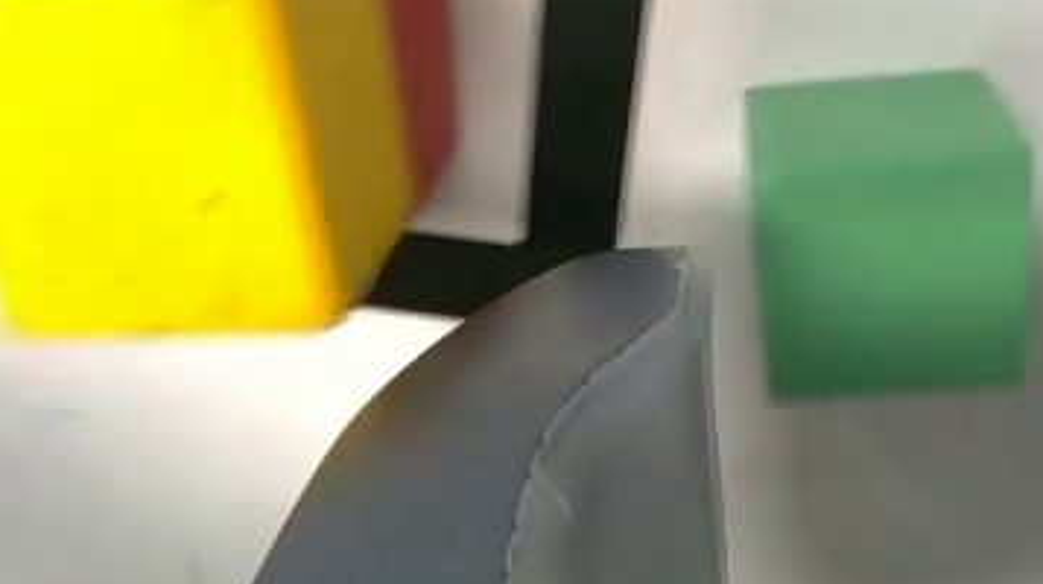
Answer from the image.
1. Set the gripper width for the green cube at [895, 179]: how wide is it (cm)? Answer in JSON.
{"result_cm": 3.9}
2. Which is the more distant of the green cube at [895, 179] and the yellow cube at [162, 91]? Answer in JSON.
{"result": "green cube"}
